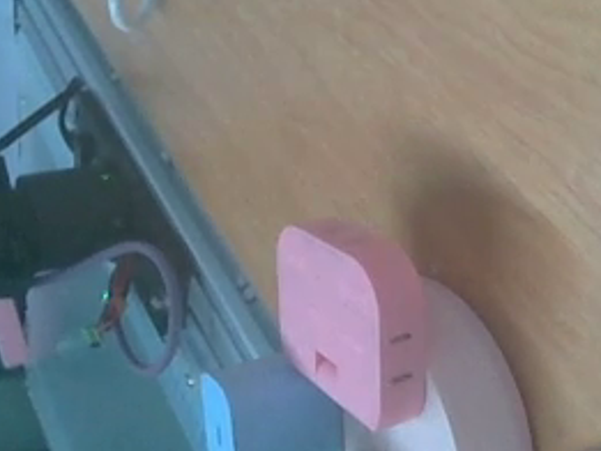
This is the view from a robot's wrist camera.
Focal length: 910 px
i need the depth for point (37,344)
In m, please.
0.980 metres

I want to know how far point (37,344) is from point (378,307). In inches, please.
31.1 inches

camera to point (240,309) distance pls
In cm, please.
47.5 centimetres

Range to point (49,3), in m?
0.693 metres

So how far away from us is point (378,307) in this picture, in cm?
25.5 centimetres

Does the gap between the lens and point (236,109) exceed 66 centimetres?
no

